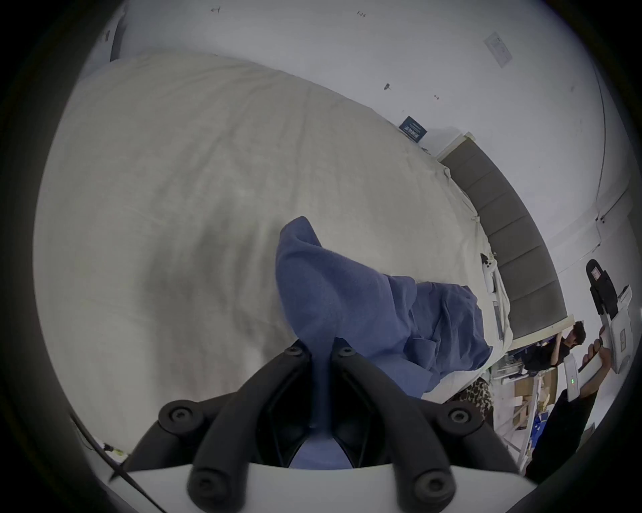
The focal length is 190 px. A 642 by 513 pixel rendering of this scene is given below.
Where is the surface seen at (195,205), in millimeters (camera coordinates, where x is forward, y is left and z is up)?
(162, 129, 53)

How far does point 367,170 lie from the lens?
1.201 feet

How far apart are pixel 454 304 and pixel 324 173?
1.057 feet

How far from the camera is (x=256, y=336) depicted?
0.483 feet

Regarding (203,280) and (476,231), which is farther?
(476,231)

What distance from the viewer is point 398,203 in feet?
1.221

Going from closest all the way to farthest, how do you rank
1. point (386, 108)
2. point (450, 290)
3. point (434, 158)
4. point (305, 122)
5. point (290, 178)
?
point (290, 178) → point (450, 290) → point (305, 122) → point (386, 108) → point (434, 158)

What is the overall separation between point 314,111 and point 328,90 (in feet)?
1.501

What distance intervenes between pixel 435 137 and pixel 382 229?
115.3 cm

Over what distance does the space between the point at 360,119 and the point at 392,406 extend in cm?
76.3

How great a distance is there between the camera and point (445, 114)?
76.7 centimetres

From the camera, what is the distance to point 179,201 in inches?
6.06

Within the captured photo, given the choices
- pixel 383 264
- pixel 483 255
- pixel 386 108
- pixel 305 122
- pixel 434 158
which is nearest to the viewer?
pixel 383 264

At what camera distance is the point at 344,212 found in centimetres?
26.8

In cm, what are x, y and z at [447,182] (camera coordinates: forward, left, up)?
(76.0, -62.9, 37.1)

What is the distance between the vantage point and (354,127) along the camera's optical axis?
474 millimetres

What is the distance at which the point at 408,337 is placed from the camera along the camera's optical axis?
216mm

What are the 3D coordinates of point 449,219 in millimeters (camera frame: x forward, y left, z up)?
(519, -417, 123)

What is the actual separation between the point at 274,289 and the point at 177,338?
99mm

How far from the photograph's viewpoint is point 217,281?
0.488 feet

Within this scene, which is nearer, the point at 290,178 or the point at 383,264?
the point at 290,178

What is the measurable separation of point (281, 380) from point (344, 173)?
326mm

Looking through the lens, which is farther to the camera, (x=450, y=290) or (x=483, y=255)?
(x=483, y=255)
